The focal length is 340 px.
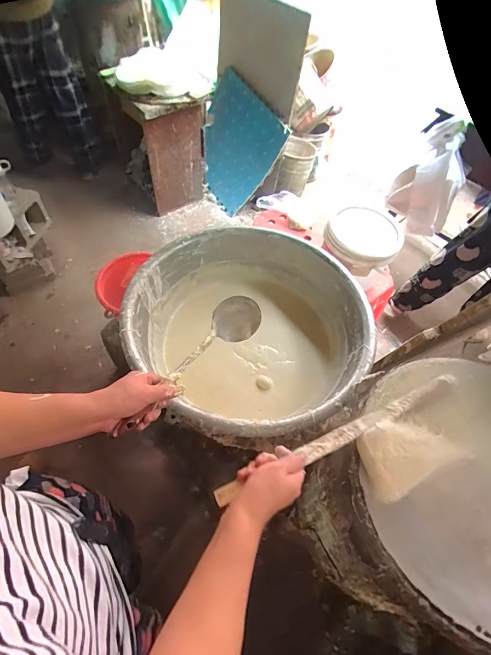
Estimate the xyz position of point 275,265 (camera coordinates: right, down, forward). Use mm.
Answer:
(91, -187, 1008)

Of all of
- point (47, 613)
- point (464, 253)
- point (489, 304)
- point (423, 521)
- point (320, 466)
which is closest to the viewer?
point (47, 613)

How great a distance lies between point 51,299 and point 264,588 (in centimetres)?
154.6

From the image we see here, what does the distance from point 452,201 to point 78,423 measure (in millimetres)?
1771

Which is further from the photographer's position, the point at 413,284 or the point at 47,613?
the point at 413,284

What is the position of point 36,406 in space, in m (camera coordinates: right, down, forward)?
(-0.250, 0.094, 0.402)

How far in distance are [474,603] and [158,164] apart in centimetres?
195.1

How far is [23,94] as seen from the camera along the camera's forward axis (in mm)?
1710

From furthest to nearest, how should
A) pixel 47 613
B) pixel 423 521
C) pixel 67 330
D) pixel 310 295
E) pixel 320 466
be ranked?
pixel 67 330
pixel 310 295
pixel 320 466
pixel 423 521
pixel 47 613

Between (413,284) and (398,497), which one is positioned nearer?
(398,497)

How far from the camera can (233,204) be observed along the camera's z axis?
2146mm

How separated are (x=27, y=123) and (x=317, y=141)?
1781 millimetres

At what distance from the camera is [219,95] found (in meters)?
2.01

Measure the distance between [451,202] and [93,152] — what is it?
207.6 cm

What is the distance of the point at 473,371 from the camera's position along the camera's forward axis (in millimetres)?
560

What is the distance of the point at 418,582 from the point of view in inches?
15.98

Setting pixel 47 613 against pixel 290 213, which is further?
pixel 290 213

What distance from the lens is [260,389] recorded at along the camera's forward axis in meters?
0.86

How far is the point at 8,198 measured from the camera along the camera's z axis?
1.50 meters

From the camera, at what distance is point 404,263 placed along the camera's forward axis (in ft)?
6.32

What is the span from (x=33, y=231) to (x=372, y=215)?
62.60 inches

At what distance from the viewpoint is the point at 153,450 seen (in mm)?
1228

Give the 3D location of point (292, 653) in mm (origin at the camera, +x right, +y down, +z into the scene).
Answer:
(141, 971, 1001)
